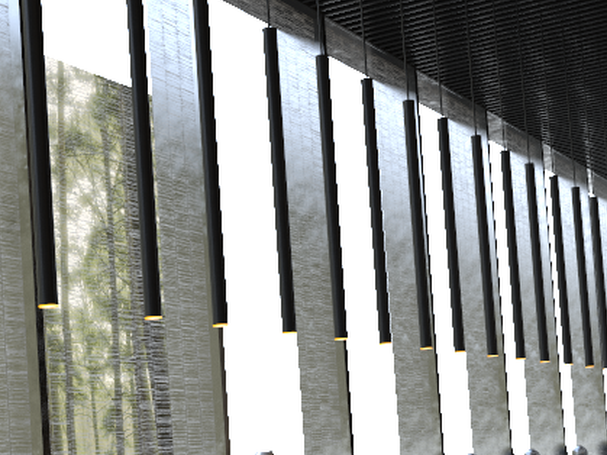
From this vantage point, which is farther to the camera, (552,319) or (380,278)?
(552,319)

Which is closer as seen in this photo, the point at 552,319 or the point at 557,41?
the point at 557,41

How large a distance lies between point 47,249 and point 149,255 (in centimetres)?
55

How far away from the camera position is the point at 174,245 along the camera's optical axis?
6762 millimetres

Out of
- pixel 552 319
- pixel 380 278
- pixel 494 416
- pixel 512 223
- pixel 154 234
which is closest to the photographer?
pixel 154 234

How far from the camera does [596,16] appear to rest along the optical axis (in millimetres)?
8997

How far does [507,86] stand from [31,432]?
20.0 feet

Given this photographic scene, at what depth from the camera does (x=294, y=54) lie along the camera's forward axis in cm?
865

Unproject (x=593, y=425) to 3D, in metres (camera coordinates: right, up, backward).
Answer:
(2.97, -2.03, -13.09)

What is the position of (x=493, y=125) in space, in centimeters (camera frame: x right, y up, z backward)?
(167, 88, -1153)

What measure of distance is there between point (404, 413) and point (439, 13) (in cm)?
274

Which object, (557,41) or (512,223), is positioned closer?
(512,223)

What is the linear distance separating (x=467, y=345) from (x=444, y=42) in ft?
7.98

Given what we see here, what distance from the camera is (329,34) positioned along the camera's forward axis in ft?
28.9

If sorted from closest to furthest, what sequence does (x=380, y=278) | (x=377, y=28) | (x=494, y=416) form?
(x=380, y=278) < (x=377, y=28) < (x=494, y=416)

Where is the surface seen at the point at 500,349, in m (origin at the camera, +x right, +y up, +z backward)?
(1.66, -1.04, -10.83)

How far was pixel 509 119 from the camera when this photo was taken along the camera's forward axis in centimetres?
1161

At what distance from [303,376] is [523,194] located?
4866 millimetres

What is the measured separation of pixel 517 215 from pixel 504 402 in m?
1.91

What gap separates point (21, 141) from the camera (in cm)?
575

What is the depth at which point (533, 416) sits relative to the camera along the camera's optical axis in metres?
11.5

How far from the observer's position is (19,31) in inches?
229
